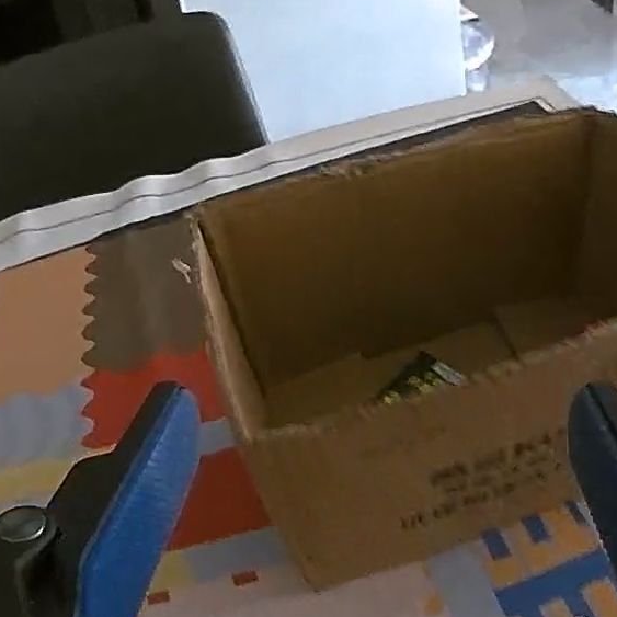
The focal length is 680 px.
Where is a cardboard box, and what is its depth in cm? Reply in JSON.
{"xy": [546, 258], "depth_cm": 41.6}
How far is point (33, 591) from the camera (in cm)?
6.6
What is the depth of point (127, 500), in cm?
8.3
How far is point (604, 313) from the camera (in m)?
0.42
